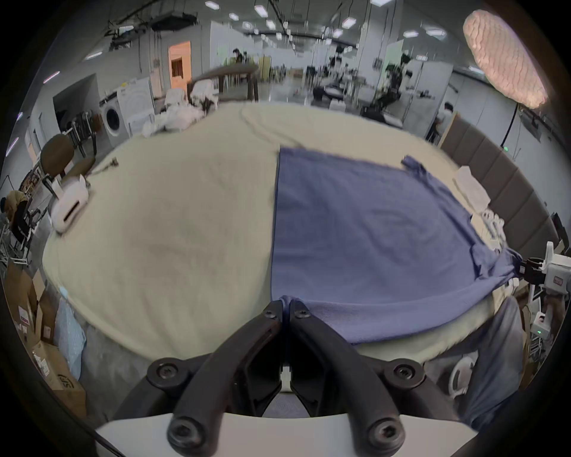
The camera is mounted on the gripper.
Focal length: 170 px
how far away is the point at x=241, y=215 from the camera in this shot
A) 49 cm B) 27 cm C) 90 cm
B
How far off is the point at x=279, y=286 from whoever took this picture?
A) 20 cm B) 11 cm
A
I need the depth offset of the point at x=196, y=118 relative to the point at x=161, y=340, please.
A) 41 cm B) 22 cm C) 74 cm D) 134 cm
A
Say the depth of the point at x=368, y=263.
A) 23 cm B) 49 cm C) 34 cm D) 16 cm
A
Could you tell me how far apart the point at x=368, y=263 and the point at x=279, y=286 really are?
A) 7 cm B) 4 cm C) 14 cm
C
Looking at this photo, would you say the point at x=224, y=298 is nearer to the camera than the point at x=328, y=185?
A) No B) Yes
B
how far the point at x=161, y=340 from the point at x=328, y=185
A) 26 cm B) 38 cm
B
